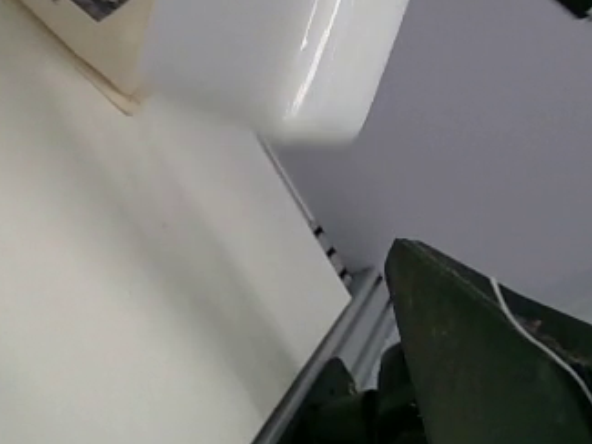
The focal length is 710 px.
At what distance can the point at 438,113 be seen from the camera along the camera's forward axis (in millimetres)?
842

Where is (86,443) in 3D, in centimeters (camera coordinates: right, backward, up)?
(-13.4, -44.9, -14.1)

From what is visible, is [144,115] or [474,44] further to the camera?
[474,44]

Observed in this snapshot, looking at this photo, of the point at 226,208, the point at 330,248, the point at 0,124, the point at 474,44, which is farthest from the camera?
the point at 330,248

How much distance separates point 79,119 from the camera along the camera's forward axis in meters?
0.571

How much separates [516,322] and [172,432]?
0.452 m

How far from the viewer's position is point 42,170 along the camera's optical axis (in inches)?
20.19

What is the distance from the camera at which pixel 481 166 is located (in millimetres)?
848

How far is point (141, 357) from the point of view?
1.709 feet

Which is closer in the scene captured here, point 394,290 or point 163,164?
point 394,290

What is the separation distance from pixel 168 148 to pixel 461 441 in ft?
1.873

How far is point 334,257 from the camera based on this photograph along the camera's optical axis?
35.73 inches

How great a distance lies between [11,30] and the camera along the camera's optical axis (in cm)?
54.5

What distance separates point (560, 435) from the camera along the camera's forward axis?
91mm

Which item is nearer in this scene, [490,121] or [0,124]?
[0,124]

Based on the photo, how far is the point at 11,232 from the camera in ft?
1.526

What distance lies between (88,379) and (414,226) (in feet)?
1.715

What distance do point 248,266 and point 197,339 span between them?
12.5 cm

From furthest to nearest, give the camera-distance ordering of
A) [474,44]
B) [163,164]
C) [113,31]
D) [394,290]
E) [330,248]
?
[330,248] → [474,44] → [163,164] → [113,31] → [394,290]

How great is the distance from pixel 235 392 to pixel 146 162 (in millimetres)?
212

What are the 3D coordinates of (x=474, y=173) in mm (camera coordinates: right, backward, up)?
(203, -854, 57)

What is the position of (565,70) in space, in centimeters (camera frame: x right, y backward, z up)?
(28.2, -78.3, 16.2)

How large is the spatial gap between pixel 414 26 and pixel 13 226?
0.527 meters
